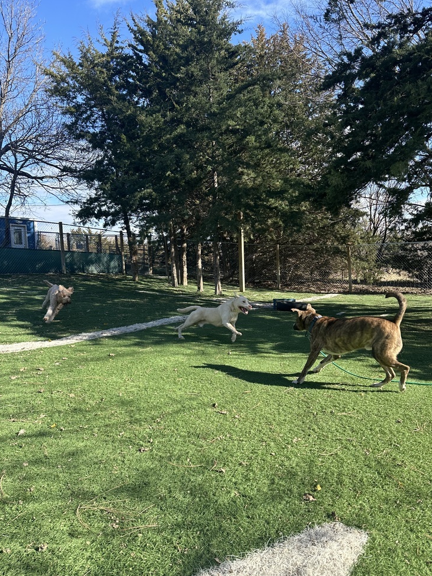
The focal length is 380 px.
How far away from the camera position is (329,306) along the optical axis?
532 inches

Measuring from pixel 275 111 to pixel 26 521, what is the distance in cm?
1486

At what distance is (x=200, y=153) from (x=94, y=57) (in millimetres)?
10051

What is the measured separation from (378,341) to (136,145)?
47.5 ft

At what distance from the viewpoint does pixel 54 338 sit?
7717 millimetres

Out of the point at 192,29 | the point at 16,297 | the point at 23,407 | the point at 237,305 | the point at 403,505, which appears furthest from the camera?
the point at 192,29

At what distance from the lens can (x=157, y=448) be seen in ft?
10.8

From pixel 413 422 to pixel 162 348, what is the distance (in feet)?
14.4

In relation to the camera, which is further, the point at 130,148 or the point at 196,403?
the point at 130,148

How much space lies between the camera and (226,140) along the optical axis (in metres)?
14.4

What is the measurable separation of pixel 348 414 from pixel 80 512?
276cm

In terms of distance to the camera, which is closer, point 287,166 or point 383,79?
point 383,79

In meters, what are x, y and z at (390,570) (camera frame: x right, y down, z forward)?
(0.90, 1.46, 1.93)

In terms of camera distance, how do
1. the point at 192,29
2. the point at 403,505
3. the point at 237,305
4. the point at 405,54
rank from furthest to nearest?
the point at 192,29
the point at 405,54
the point at 237,305
the point at 403,505

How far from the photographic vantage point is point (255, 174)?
46.6ft

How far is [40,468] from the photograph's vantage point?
2.93m

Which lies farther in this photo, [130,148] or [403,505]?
[130,148]

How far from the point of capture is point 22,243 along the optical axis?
21132 millimetres

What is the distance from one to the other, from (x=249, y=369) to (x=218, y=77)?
13665 millimetres

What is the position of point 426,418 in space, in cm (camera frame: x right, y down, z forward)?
(215, 133, 382)

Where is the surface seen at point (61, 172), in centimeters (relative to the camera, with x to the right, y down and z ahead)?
(-985, -737, 2401)

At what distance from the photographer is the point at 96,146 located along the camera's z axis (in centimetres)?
2021

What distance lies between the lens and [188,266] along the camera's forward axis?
26284 millimetres
